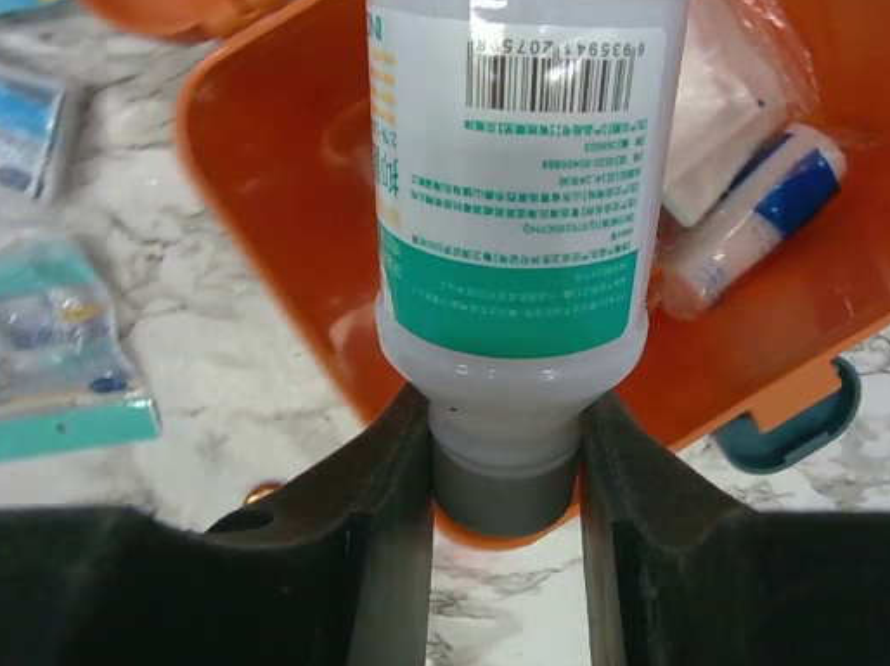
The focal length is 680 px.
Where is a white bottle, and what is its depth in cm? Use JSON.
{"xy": [527, 37], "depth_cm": 7.8}
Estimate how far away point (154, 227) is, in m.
0.29
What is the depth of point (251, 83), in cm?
18.8
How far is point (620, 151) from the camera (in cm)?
8.8
